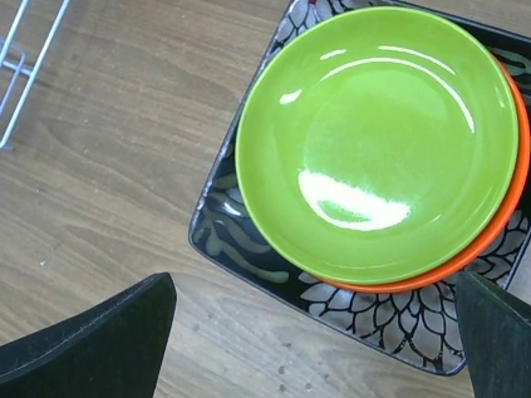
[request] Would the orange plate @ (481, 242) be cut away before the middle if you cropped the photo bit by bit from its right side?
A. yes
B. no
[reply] A.
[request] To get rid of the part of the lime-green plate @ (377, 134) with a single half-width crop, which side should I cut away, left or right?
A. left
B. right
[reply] B.
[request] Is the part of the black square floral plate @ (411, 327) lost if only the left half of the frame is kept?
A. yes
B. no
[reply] A.
